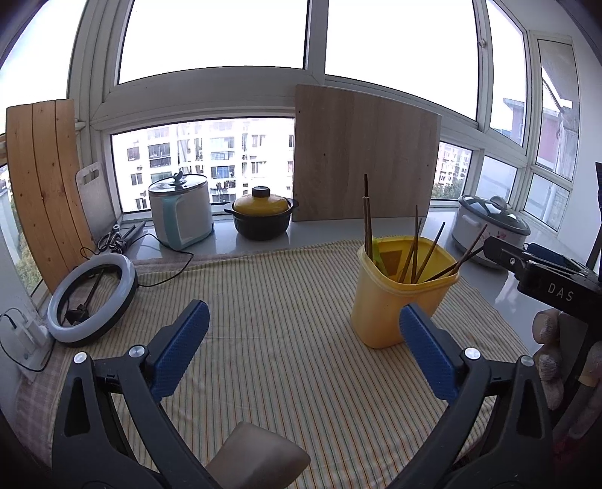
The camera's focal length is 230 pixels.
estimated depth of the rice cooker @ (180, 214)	47.9 centimeters
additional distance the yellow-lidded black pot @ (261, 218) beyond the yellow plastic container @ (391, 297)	29.7 centimeters
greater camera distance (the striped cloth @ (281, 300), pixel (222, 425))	the striped cloth @ (281, 300)
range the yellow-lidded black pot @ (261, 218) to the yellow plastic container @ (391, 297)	37.8 centimeters
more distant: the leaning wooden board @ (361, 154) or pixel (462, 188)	pixel (462, 188)
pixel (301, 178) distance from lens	65.9 centimeters
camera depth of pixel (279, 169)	74.1 centimeters
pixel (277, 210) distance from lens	57.6 centimeters
